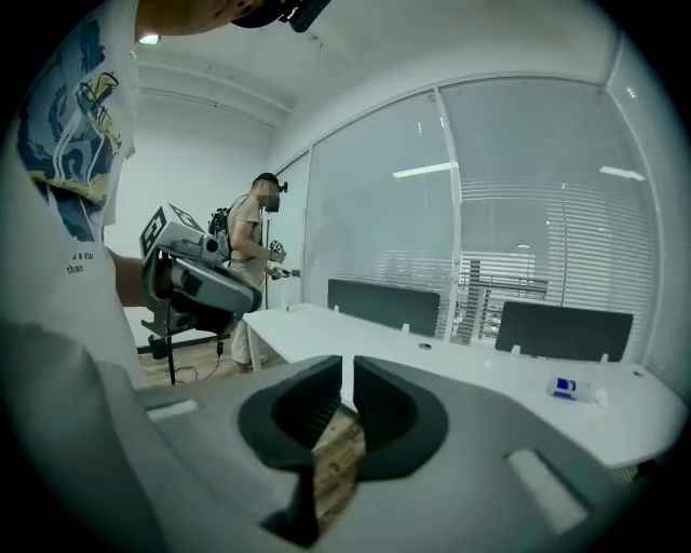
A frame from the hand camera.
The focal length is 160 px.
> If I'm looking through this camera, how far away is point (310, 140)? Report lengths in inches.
It's about 57.4in away.
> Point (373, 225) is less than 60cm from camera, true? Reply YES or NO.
NO
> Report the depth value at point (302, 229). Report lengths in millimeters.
It's about 1474mm away.
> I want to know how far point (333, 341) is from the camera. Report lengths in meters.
That's 0.729m.
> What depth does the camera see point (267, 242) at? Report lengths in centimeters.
206.2cm, roughly.
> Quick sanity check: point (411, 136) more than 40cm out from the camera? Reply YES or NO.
YES
